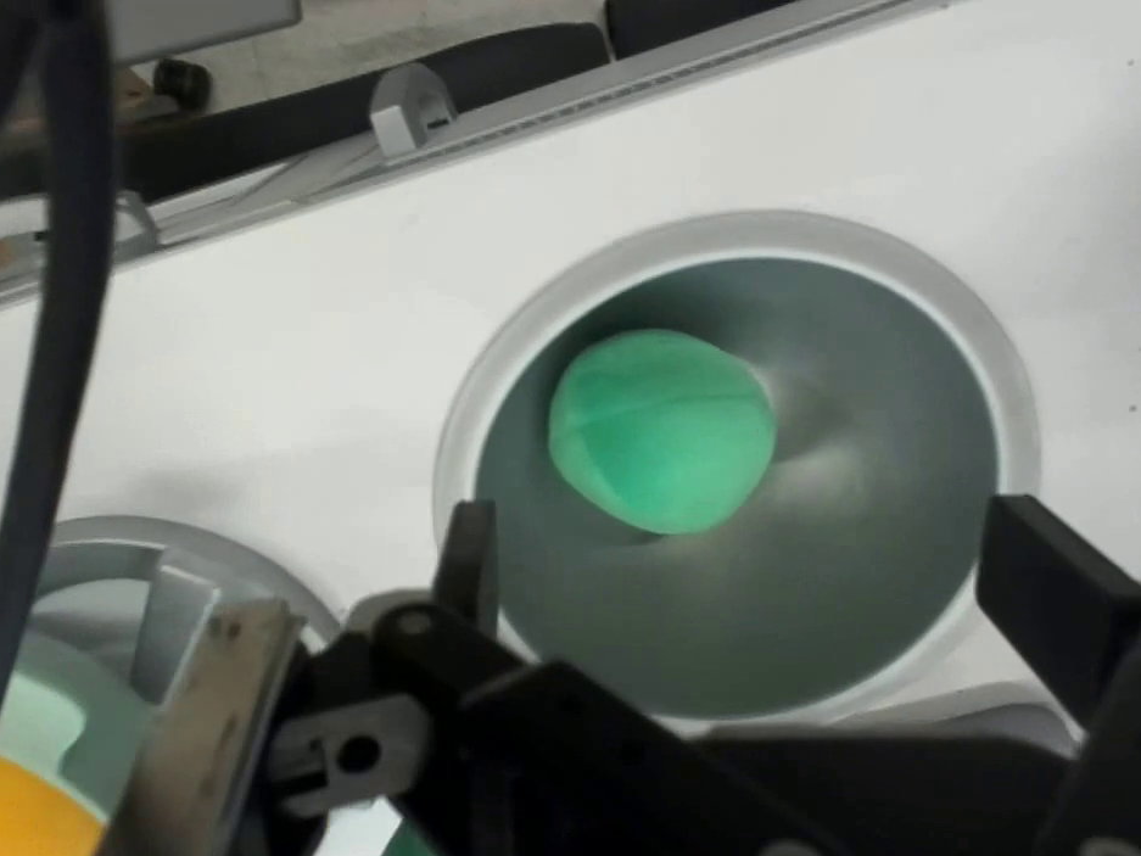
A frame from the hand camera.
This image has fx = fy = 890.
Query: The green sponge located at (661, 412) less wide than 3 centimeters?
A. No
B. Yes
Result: A.
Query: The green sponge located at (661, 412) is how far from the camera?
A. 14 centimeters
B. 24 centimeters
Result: B.
